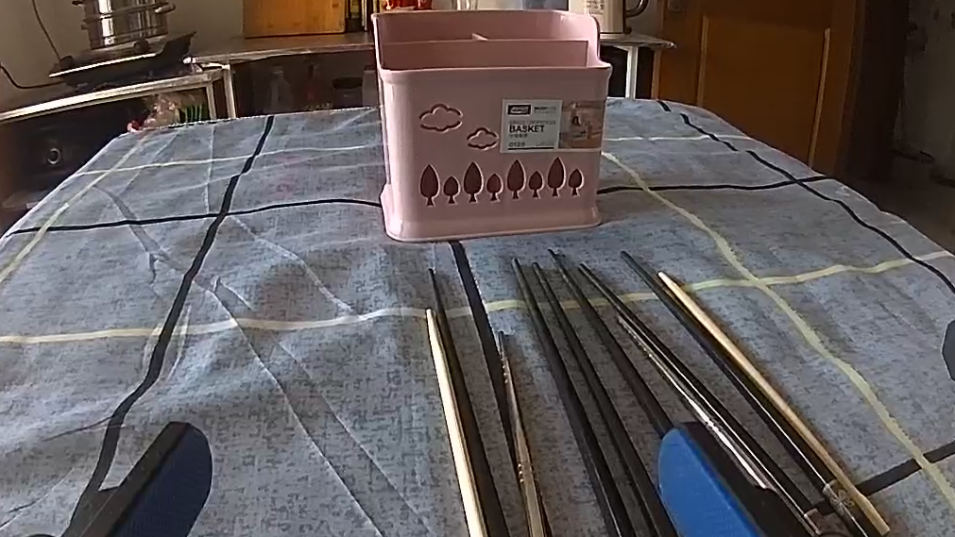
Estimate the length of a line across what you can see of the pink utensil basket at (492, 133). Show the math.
Real span ≈ 14.3 cm
Edge pixels: (383, 128), (605, 117)
Apparent span = √((605 − 383)² + (128 − 117)²) = 222 px
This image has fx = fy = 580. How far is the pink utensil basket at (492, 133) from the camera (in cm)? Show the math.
Depth = focal length × real span / apparent span = 580 × 14.3 / 222 = 37.4 cm
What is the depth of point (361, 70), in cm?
163.2
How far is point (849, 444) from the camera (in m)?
0.19
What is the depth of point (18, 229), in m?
0.41
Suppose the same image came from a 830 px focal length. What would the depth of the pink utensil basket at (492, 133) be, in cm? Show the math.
Depth = focal length × real span / apparent span = 830 × 14.3 / 222 = 53.5 cm
